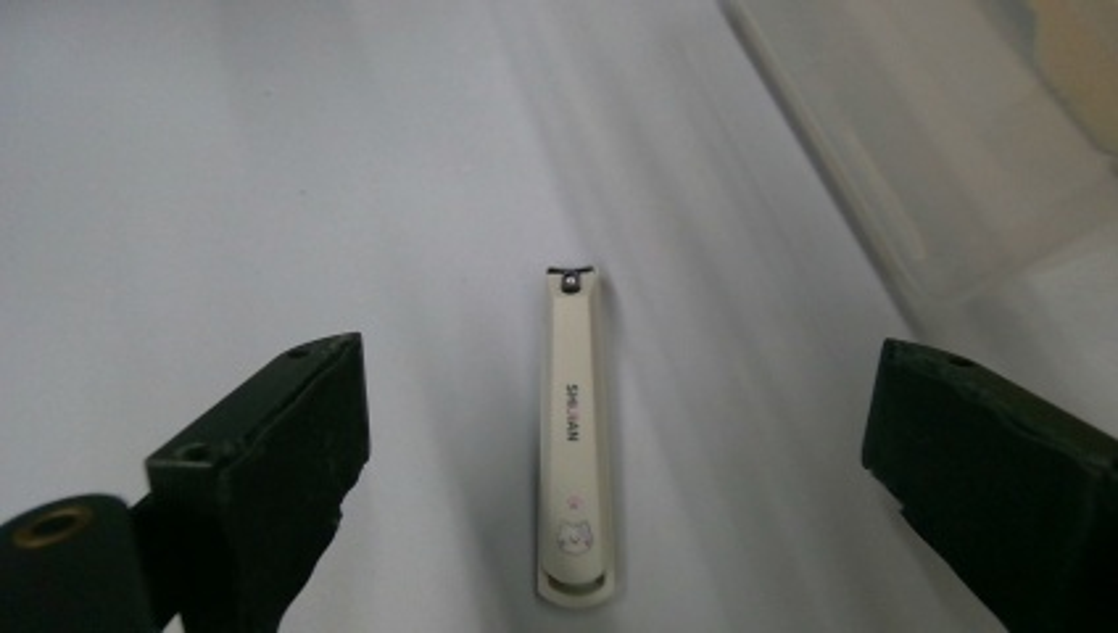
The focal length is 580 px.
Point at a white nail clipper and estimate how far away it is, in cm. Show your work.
Position in the image: (576, 573)
Endpoints: (541, 439), (607, 439)
Apparent size = 607 − 541 = 66 px
True size ≈ 1.4 cm
Depth = focal length × true size / apparent size = 580 × 1.4 / 66 = 12.3 cm
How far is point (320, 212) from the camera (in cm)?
15.0
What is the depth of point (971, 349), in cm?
13.2
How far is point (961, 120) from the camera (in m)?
0.151
